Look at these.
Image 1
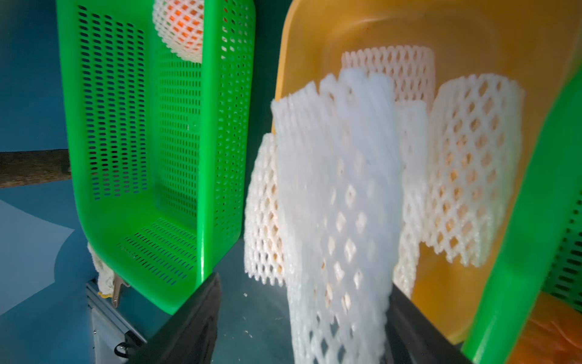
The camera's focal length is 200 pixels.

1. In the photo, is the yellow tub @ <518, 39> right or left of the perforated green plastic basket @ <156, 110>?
right
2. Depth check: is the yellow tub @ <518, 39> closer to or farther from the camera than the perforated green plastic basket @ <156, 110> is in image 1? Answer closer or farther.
closer
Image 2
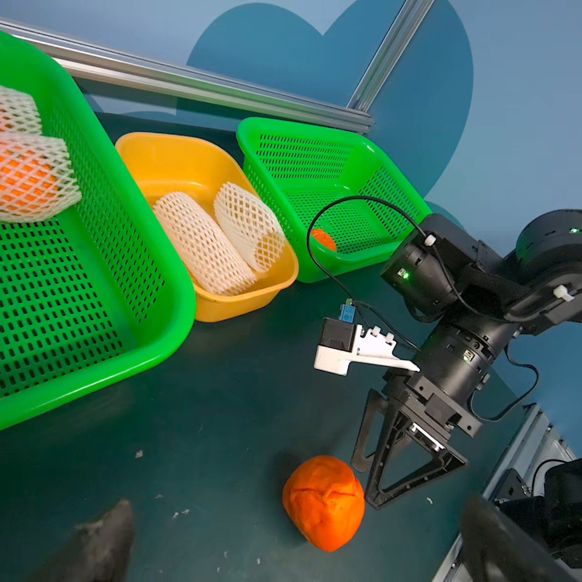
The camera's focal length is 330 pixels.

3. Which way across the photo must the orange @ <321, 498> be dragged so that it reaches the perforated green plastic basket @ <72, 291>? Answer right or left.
left
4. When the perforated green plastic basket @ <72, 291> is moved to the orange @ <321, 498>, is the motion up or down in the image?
down
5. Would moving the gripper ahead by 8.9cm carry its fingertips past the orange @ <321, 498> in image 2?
no
